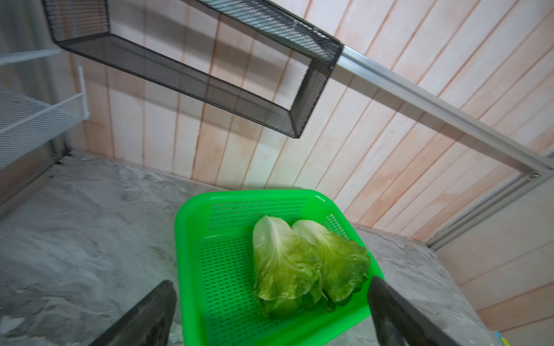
(1) which is deeper the spot at pixel (210, 142) or the spot at pixel (211, 185)
Format: JSON
Solution: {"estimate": "spot at pixel (211, 185)"}
(2) which is deeper the spot at pixel (91, 29) or the spot at pixel (225, 281)
Format: JSON
Solution: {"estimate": "spot at pixel (225, 281)"}
(3) which is deeper the spot at pixel (99, 296) or the spot at pixel (417, 283)
Format: JSON
Solution: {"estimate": "spot at pixel (417, 283)"}
(4) The spot at pixel (225, 281) from the spot at pixel (99, 296), distance? Measure in meters. Format: JSON
Solution: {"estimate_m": 0.181}
(5) From the camera, how far is the spot at pixel (326, 220)? Measure in meters. Format: JSON
Solution: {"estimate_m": 0.478}
(6) Kindly provide the distance between the spot at pixel (326, 220) and the spot at pixel (211, 185). Measure in meters. Format: JSON
Solution: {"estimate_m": 0.308}
